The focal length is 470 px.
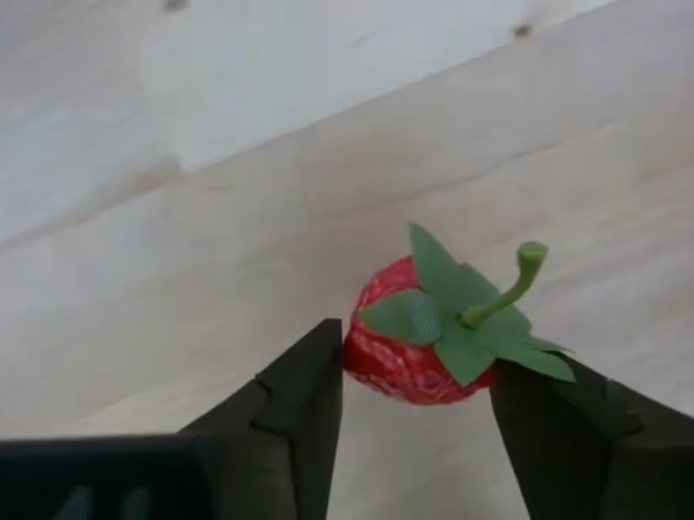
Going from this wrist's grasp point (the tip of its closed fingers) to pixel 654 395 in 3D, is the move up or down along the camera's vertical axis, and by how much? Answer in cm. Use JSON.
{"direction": "down", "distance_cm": 1.9}

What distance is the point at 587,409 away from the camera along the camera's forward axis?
6.3cm

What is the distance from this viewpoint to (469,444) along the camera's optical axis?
131 millimetres

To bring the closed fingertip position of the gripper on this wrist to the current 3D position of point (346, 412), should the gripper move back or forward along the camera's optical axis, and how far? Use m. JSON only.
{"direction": "forward", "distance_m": 0.022}

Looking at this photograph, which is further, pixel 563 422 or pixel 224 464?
pixel 563 422

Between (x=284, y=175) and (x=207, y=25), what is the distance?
39 mm

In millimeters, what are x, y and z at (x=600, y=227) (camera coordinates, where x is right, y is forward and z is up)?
(68, 121, 9)

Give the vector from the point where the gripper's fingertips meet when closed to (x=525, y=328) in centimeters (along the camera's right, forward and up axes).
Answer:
(1.9, -1.4, 0.6)

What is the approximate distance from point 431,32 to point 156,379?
0.375 feet

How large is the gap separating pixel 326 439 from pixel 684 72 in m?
0.126

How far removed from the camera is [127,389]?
0.422 ft

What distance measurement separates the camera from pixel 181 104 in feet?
0.384

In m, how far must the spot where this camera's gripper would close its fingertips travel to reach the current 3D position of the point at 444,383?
0.022

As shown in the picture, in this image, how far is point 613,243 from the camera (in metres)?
0.122

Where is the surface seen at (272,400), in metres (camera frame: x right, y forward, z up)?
(-0.011, 0.068, -0.020)

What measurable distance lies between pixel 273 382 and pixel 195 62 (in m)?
0.082

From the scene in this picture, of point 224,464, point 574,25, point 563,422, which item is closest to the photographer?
point 224,464

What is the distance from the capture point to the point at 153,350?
127 mm

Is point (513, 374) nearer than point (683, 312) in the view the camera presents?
Yes

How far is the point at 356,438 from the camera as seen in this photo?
0.430ft

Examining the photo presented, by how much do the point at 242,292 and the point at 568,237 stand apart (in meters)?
0.088

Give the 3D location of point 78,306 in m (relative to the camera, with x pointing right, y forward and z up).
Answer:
(-0.069, 0.125, -0.012)

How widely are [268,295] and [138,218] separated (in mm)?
38

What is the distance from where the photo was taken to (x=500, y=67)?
115 mm

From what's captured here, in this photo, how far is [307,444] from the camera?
0.067m

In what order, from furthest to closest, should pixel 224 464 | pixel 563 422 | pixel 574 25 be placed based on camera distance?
pixel 574 25 → pixel 563 422 → pixel 224 464

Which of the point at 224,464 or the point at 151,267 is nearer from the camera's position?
the point at 224,464
